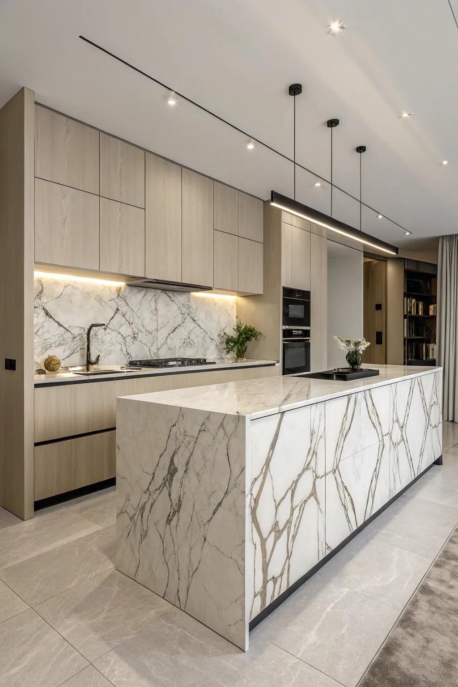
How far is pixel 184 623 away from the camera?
67.2 inches

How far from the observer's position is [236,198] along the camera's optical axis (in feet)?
15.0

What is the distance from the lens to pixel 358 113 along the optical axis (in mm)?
2938

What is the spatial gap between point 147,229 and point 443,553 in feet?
10.1

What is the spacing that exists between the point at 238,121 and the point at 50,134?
4.31ft

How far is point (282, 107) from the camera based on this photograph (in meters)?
2.88

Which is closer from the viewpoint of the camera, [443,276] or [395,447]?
[395,447]

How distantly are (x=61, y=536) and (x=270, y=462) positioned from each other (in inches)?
59.9

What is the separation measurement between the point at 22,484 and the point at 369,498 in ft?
7.09

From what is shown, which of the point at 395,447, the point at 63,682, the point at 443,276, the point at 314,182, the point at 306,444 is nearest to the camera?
the point at 63,682

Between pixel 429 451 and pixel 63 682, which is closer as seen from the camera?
pixel 63 682

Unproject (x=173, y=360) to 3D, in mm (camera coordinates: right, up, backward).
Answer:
(-517, -157, -3959)

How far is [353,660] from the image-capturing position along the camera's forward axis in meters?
1.52

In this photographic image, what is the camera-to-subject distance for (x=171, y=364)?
377 centimetres

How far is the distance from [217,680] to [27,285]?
2.33m

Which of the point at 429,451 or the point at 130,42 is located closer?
the point at 130,42

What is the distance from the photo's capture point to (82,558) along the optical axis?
2223 millimetres

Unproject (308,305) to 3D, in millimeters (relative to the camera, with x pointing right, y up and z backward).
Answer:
(999, 478, -5297)

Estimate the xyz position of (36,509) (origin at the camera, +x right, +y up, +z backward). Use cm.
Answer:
(-128, -110, -282)

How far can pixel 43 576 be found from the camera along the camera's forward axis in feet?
6.74

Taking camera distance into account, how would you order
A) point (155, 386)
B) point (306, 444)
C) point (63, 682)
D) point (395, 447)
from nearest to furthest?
point (63, 682), point (306, 444), point (395, 447), point (155, 386)

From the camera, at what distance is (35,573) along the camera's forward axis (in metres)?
2.09

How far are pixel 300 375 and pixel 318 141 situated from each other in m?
1.87
